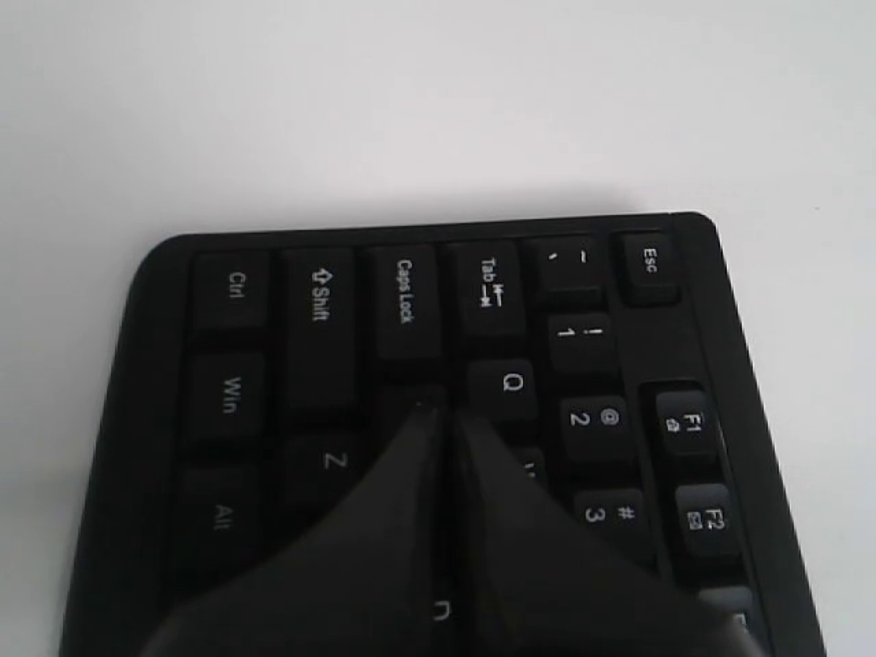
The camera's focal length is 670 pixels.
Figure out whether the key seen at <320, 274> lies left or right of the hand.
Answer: Left, no doubt.
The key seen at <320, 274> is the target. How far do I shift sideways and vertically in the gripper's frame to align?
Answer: It's 2.7cm left and 2.6cm up.
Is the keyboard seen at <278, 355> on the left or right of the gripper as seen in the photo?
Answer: left
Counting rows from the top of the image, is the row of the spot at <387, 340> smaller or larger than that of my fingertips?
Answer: The row number is smaller for the spot at <387, 340>.
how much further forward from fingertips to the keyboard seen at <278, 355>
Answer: 3.2cm or so.
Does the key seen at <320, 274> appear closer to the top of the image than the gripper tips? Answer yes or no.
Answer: Yes.
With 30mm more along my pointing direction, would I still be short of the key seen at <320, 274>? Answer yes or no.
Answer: Yes
